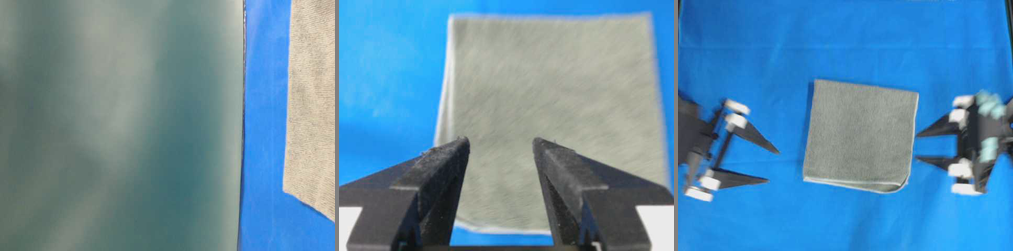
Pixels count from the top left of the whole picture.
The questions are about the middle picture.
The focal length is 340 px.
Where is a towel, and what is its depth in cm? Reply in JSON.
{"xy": [548, 94], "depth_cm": 38.3}
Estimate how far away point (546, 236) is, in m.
0.340
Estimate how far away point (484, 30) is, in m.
0.404
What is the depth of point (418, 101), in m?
0.383
